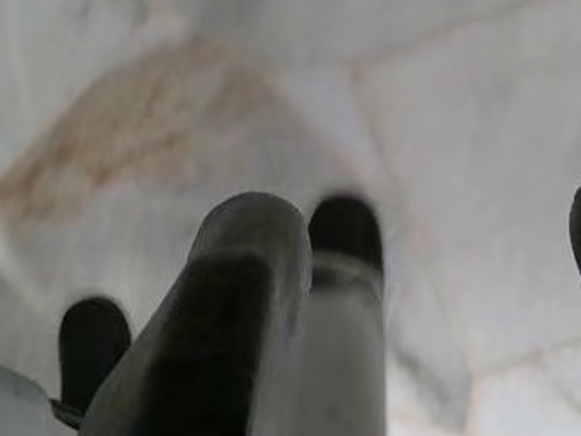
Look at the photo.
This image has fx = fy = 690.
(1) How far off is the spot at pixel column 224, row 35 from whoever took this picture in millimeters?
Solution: 659 millimeters
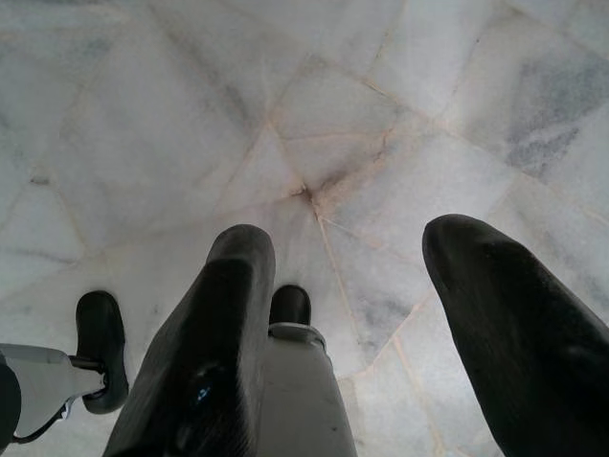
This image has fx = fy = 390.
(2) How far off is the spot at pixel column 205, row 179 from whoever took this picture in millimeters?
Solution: 652 millimeters
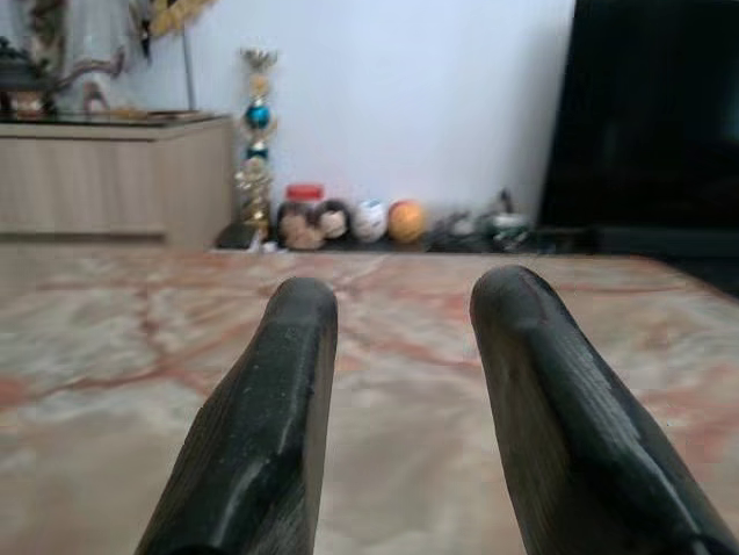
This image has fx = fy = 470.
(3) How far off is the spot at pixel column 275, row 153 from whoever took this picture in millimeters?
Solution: 1323 millimeters
